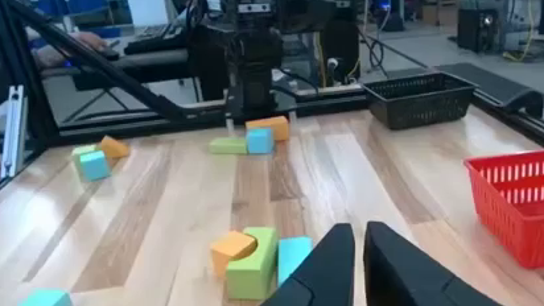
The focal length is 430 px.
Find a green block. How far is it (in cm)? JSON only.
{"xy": [250, 272], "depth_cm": 32.8}
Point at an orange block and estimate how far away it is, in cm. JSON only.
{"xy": [235, 245], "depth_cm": 34.1}
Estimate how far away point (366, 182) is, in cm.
47.8
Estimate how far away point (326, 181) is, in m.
0.49
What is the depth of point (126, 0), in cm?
326.8
